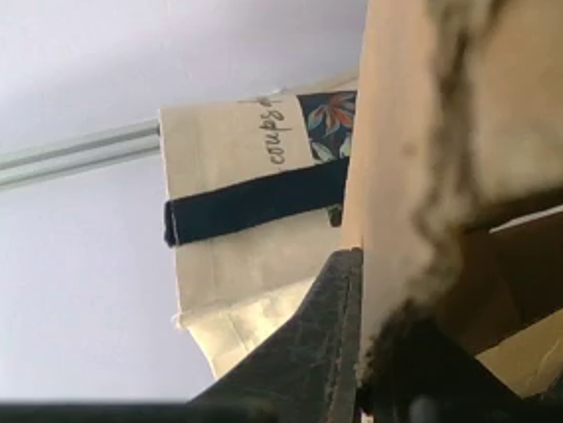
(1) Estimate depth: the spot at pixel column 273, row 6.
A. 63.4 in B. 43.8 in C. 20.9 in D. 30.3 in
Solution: D
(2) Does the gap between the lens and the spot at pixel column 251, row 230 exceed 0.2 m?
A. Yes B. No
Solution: A
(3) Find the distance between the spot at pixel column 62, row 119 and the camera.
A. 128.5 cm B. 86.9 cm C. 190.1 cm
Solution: B
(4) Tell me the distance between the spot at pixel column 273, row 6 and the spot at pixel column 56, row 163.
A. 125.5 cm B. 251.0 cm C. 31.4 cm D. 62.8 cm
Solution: C
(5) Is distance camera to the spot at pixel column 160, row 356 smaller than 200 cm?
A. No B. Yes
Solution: B
